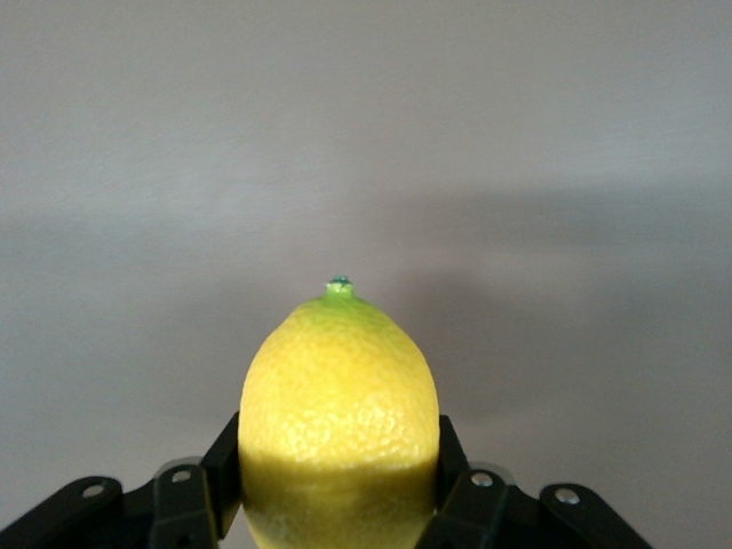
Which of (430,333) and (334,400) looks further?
(430,333)

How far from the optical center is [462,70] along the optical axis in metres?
0.228

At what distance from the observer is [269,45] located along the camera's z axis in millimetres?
229

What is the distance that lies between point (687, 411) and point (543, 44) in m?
0.221

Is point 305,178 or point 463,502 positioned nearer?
point 463,502

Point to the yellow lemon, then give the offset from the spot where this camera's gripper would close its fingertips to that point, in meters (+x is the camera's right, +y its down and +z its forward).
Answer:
(340, 379), offset (0.003, -0.036, -0.047)

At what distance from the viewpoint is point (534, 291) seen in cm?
24.6

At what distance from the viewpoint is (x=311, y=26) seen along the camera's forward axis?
22.7cm

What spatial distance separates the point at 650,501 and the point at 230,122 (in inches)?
12.86

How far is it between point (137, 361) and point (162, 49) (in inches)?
6.84

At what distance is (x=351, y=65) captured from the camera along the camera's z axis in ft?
0.753

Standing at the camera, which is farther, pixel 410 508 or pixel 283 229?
pixel 283 229

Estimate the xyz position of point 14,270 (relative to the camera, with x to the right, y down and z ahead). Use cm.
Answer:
(-20.4, -0.5, 25.2)

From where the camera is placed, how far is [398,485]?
0.379ft

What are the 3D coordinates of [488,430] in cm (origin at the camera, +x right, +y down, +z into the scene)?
(7.0, 8.9, 25.9)

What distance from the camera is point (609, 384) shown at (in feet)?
0.830

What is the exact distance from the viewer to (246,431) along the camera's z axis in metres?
0.125

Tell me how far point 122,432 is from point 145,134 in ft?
0.577
